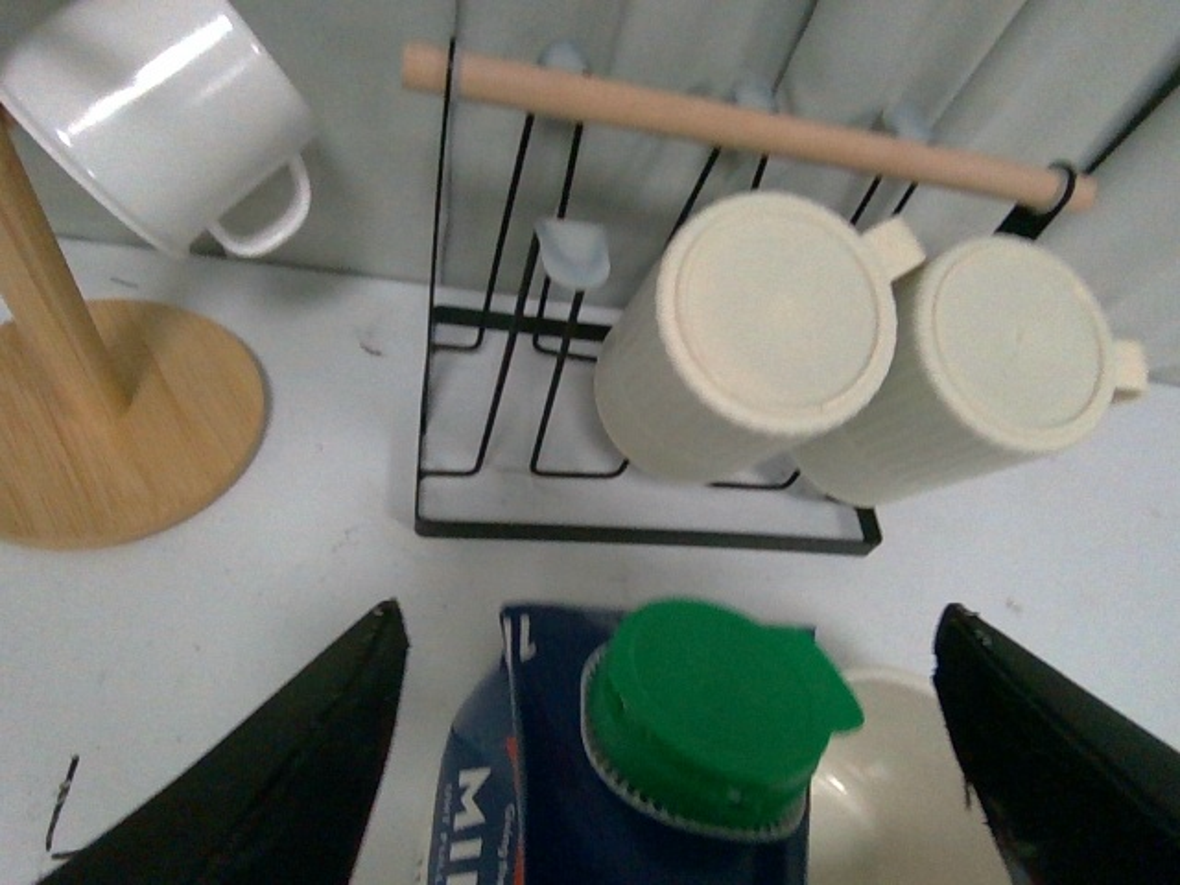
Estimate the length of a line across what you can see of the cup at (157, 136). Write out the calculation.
Physical size ≈ 6.5 cm
Opposite edges: (94, 196), (257, 42)
Size in pixels = √((257 − 94)² + (196 − 42)²) = 224 px
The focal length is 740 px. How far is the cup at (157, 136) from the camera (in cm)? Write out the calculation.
Distance = focal length × physical size ÷ size in pixels = 740 × 6.5 ÷ 224 = 21.5 cm
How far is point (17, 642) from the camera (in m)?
0.256
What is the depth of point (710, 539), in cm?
34.5
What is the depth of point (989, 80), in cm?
29.3
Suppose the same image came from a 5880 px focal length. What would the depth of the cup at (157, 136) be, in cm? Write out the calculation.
Distance = focal length × physical size ÷ size in pixels = 5880 × 6.5 ÷ 224 = 170.6 cm
